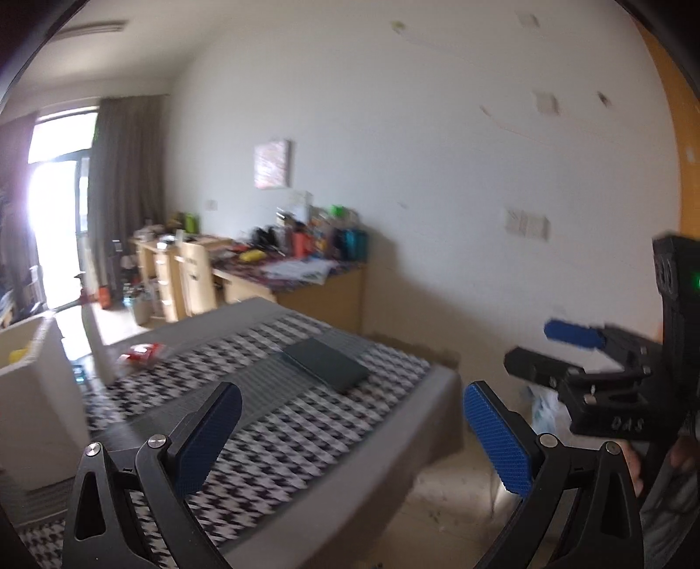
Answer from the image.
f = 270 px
Input: Please report the distance between the lens and the houndstooth tablecloth at (280, 441).
Output: Looks like 29.3 centimetres.
Input: The spot at pixel (344, 456) or the spot at pixel (291, 392): which one is nearer the camera?
Output: The spot at pixel (344, 456) is the nearer one.
Input: depth from camera for the spot at pixel (161, 142)
Output: 246.5 centimetres, roughly.
Input: What's the 3D distance the spot at pixel (228, 144) to the houndstooth tablecloth at (280, 441)?
Output: I'd say 218.6 centimetres.
Input: checking depth order, the spot at pixel (556, 168) or the spot at pixel (203, 222) nearer the camera?
Output: the spot at pixel (556, 168)
